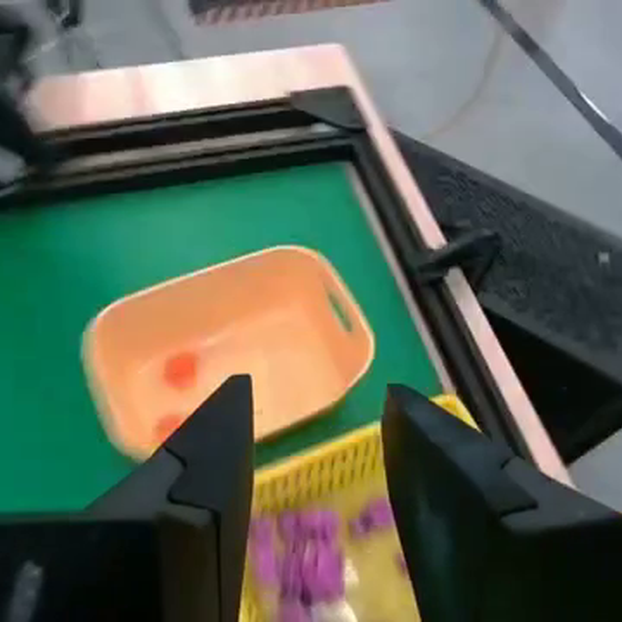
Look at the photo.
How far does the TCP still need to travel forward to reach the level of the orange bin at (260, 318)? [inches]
Looks like 10.5 inches.
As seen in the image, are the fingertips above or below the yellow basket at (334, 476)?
The fingertips appear above the yellow basket at (334, 476) in the image.
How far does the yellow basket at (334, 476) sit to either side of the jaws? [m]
Something like 0.028 metres to the right.
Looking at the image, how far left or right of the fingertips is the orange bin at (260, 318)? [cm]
From here, 1.5 centimetres to the left.
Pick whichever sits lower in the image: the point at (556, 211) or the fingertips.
In the image, the fingertips appear lower than the point at (556, 211).
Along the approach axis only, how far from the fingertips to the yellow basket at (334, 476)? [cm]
I'd say 17.0 centimetres.
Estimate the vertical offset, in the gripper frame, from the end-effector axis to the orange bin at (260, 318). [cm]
Shift 8.6 centimetres down.
